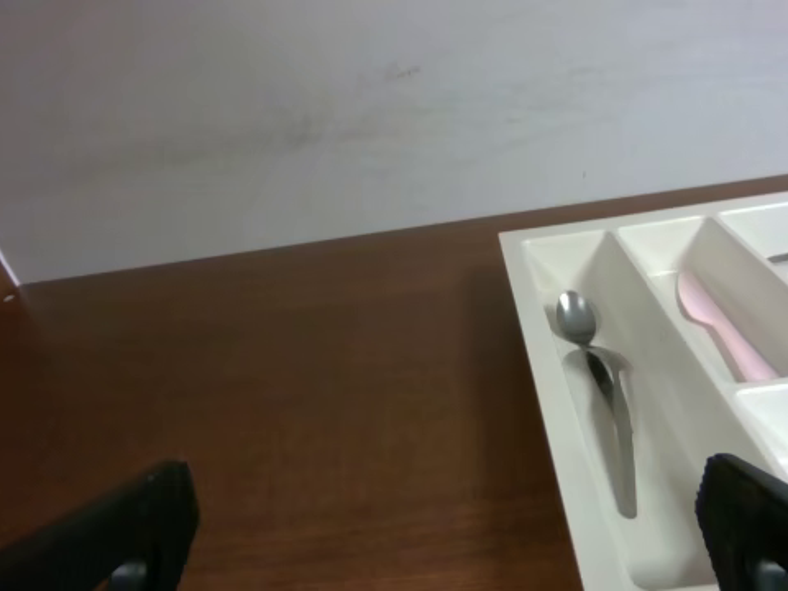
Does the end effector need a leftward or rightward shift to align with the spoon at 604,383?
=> Right.
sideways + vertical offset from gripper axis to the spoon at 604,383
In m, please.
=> Right: 0.101 m, then down: 0.133 m.
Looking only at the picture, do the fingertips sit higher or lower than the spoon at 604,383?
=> Lower.
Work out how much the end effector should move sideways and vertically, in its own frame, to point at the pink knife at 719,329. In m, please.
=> Right: 0.193 m, then down: 0.116 m.
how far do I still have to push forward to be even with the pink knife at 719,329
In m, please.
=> 0.262 m.
